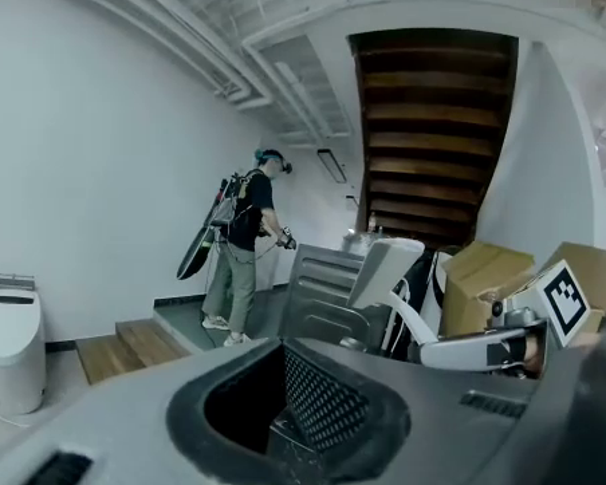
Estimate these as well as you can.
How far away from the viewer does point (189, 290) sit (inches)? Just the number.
73
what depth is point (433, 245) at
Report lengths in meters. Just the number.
2.45
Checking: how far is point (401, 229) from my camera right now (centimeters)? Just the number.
251
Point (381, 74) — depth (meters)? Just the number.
1.37
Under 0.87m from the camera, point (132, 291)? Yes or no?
No.
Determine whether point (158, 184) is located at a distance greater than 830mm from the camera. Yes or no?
Yes.
